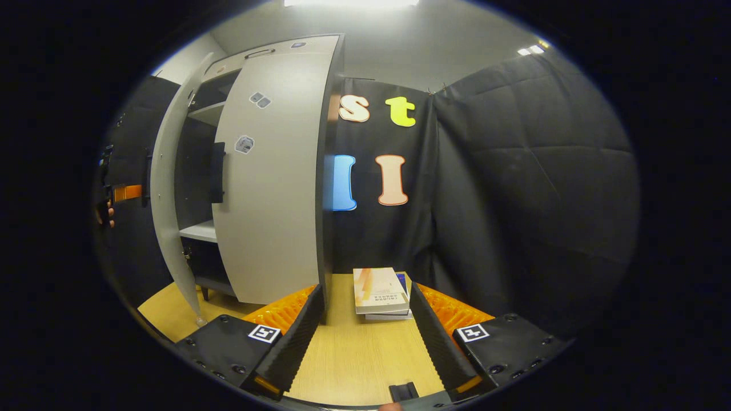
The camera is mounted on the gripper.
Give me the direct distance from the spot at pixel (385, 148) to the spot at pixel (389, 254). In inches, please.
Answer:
roughly 25.8 in
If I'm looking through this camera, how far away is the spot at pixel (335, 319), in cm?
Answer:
roughly 52.1 cm
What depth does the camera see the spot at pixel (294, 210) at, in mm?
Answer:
roughly 366 mm
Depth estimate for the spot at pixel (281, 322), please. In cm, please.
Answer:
roughly 8.0 cm
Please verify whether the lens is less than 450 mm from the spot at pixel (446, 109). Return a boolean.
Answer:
false
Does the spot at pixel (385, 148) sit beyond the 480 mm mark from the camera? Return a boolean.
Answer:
true
